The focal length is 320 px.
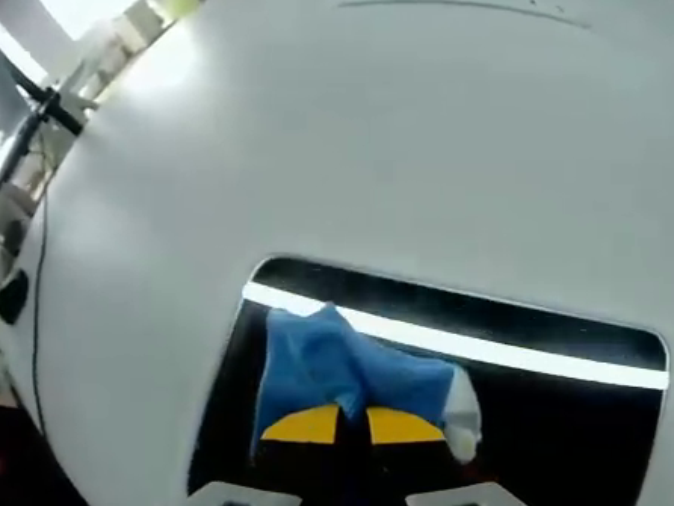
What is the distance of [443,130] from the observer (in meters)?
0.182

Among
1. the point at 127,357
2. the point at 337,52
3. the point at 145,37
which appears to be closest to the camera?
the point at 127,357

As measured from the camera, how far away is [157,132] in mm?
290

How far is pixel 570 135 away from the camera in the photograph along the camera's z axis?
156 millimetres

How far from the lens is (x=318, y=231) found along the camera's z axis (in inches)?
6.96

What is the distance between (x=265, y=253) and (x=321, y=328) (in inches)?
2.98

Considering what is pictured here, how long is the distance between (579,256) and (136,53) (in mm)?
5300

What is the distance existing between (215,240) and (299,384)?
0.394ft

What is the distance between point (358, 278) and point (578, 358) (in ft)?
0.371

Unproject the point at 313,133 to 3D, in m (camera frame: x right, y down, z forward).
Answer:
(-0.016, -0.083, 0.211)

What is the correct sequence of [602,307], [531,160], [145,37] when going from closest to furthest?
[602,307], [531,160], [145,37]

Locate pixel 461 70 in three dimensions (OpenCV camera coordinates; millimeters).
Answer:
(95, -141, 202)

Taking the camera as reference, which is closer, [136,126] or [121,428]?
[121,428]

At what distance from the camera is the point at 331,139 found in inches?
8.02

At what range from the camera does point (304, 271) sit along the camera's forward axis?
0.163 meters

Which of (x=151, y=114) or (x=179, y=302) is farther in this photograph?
(x=151, y=114)

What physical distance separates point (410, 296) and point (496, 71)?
0.622 feet

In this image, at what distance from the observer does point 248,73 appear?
0.921 ft

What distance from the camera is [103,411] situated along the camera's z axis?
0.561 feet

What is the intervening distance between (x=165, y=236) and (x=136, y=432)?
144mm

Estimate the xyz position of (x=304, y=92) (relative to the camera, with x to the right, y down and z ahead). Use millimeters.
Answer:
(-26, -131, 236)

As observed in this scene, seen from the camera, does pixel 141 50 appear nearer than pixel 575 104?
No

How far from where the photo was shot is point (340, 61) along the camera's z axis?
24.4cm
